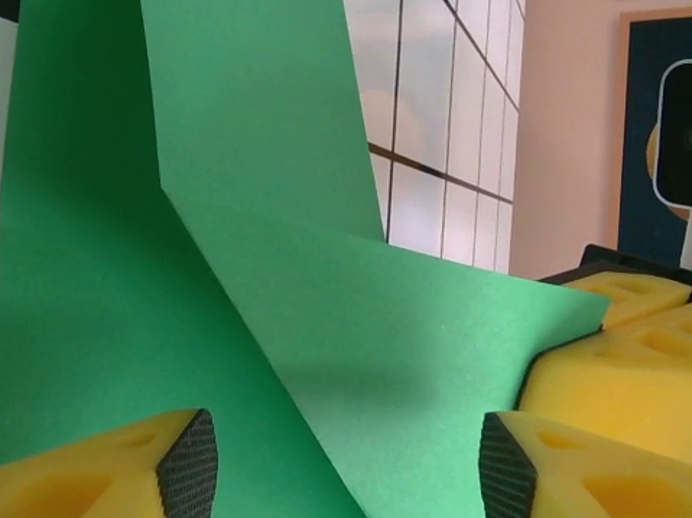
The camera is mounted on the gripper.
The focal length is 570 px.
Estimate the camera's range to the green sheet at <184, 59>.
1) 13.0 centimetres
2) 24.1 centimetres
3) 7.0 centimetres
1
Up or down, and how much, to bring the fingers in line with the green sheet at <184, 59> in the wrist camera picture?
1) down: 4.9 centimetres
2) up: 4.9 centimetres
2
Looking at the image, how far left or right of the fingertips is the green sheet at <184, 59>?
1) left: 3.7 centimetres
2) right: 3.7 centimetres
1
